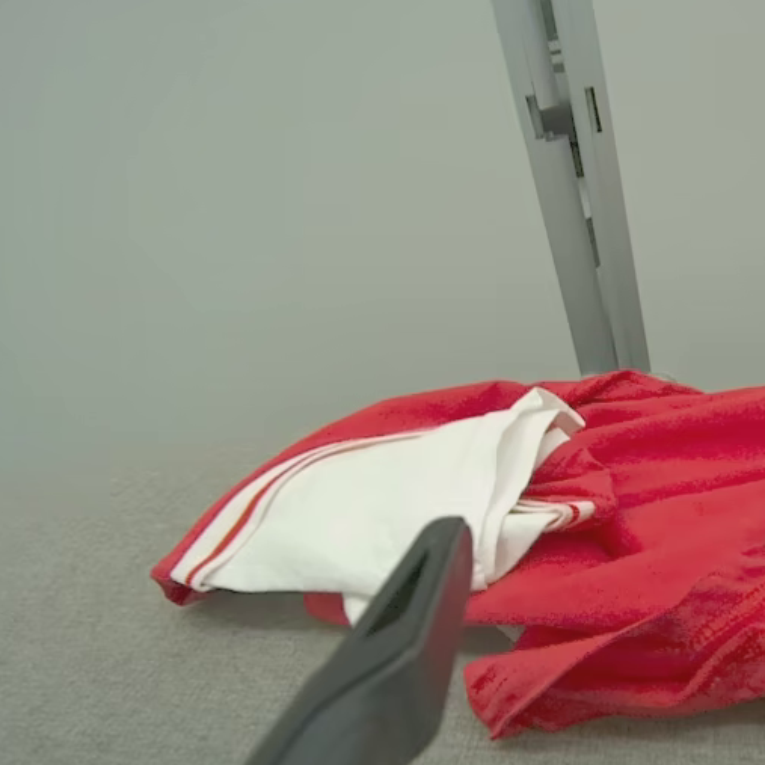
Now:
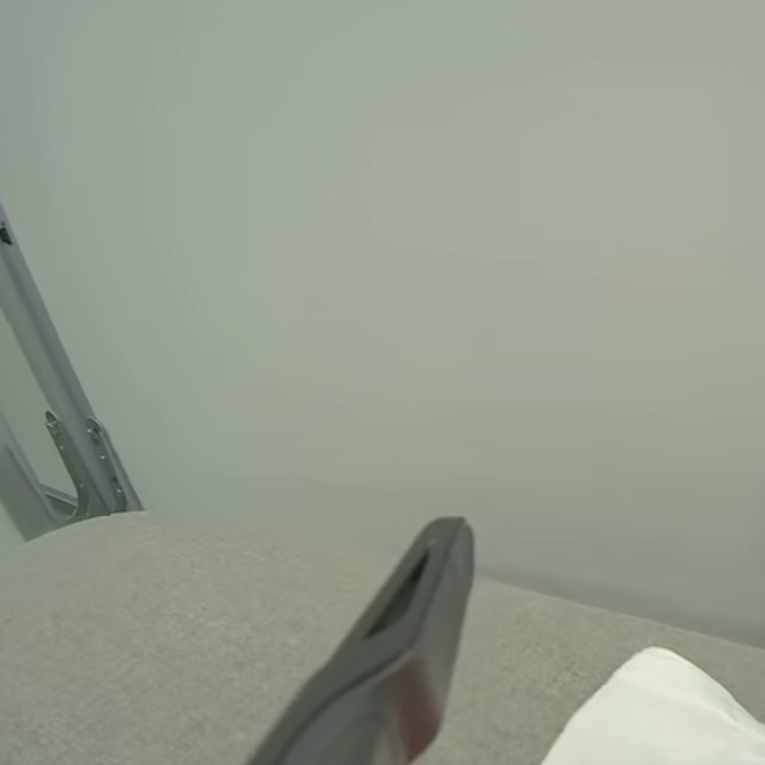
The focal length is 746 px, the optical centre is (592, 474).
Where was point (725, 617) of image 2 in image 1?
hidden
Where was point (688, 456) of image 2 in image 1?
[466, 332]
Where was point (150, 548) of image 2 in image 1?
[11, 473]
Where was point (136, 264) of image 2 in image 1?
out of view
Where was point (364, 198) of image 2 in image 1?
[132, 174]
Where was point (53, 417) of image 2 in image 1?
out of view
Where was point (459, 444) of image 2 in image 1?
[274, 379]
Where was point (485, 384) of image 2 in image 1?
[282, 316]
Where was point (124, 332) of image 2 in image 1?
out of view
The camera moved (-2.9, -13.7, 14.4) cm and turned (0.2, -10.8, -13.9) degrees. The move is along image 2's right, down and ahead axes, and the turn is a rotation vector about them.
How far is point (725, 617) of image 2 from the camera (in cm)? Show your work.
Match in image 1: hidden, so can't triangulate
Depth by eye ≈ 70.3 cm
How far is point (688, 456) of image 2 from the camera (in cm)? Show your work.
Match in image 1: (466, 332)
Lens distortion: small
Without the rotation = (466, 332) rotated by (-0.2, 10.8, 13.9) degrees = (643, 327)
Disparity in y = 327 - 456 = -129 px
Pixels from centre = 327 - 474 = -147 px
Depth = (focal length × move down - pixels from centre × move ahead) / disparity = (746 × (-13.7) - (-147) × 14.4) / (-129) = (-10220.2 - (-2116.8)) / (-129) = -8103.4 / (-129) = 62.8 cm
